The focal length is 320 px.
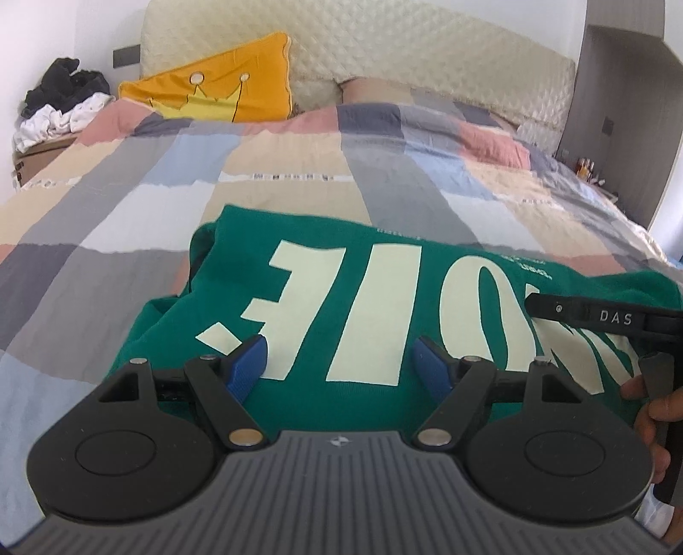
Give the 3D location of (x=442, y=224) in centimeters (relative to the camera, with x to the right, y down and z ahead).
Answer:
(15.8, -6.9, 47.8)

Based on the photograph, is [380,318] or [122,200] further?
[122,200]

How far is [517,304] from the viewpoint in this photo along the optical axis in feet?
0.630

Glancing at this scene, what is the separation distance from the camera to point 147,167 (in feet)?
1.790

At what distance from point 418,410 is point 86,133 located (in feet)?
3.351

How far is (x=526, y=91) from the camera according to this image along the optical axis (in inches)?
39.44

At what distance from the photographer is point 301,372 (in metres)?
0.145

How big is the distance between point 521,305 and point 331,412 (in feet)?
0.482

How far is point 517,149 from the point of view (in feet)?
2.635

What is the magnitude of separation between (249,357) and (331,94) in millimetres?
1100

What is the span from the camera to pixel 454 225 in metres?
0.481

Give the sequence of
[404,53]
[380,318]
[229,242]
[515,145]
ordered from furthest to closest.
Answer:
[404,53], [515,145], [229,242], [380,318]

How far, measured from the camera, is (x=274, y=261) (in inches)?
8.06

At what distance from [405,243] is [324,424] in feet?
0.465

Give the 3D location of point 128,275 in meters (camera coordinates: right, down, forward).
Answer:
(-0.239, 0.007, 0.307)

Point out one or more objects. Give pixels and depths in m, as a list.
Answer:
- crown design (217, 109): 0.808 m
- green sweatshirt (384, 299): 0.182 m
- patchwork duvet (171, 171): 0.535 m
- cream quilted headboard (427, 56): 0.948 m

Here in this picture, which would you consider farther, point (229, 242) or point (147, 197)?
point (147, 197)

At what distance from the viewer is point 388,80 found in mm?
992
